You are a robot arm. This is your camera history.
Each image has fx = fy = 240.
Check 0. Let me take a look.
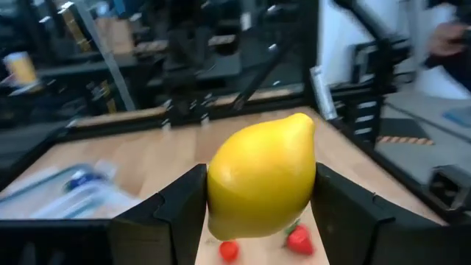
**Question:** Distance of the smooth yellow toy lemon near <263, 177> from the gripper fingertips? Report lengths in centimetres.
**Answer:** 2.7 cm

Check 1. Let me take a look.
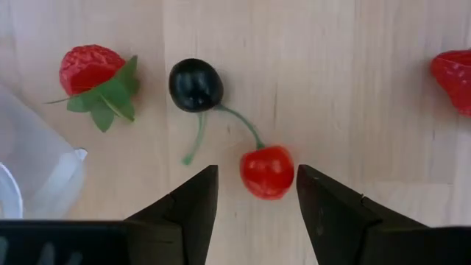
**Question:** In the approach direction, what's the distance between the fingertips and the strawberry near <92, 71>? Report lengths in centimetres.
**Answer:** 1.1 cm

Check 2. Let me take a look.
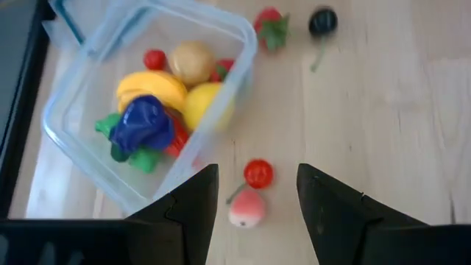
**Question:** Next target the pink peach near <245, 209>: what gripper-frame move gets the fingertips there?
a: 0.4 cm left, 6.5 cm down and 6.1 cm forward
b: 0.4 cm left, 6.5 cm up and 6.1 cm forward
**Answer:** a

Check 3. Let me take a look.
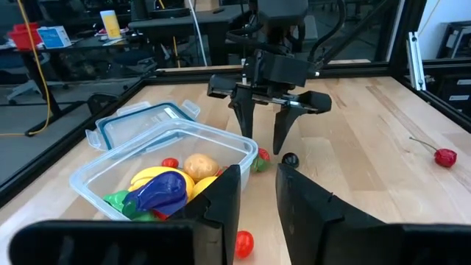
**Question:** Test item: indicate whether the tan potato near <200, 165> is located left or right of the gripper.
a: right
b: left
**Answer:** b

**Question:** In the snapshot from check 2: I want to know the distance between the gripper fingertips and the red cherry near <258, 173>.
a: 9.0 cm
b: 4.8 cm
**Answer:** a

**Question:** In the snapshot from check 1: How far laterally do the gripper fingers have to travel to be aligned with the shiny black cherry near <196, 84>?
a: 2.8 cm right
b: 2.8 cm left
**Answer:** b

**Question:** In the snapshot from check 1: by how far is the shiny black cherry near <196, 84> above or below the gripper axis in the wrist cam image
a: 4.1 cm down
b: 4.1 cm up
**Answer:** b

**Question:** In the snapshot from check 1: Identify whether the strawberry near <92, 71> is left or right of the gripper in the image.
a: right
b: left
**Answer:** b

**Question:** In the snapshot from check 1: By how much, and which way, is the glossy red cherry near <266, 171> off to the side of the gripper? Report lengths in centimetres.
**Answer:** 0.2 cm right

